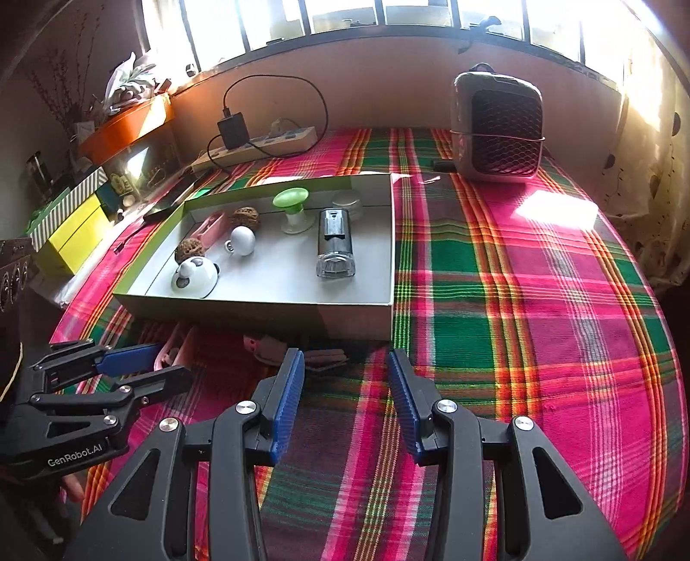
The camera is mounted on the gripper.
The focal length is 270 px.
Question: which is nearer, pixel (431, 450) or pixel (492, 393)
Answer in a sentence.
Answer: I'd say pixel (431, 450).

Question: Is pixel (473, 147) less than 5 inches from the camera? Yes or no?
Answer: no

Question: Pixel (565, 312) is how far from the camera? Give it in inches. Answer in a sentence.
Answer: I'd estimate 5.6 inches.

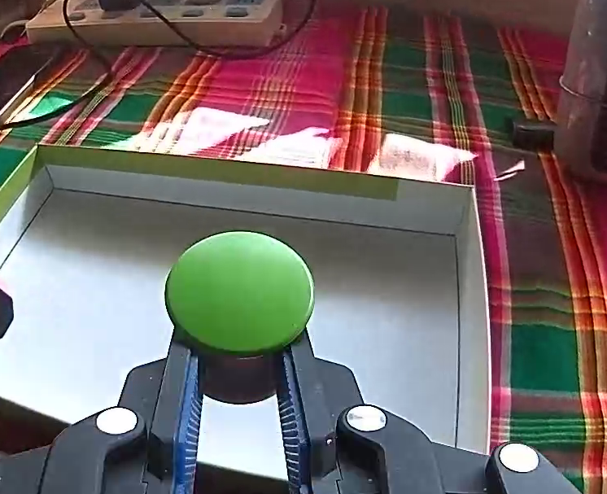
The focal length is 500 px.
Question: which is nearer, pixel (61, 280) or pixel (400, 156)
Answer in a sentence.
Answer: I'd say pixel (61, 280).

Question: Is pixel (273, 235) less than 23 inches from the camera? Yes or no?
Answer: yes

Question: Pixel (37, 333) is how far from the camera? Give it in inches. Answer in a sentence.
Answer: I'd estimate 8.4 inches.

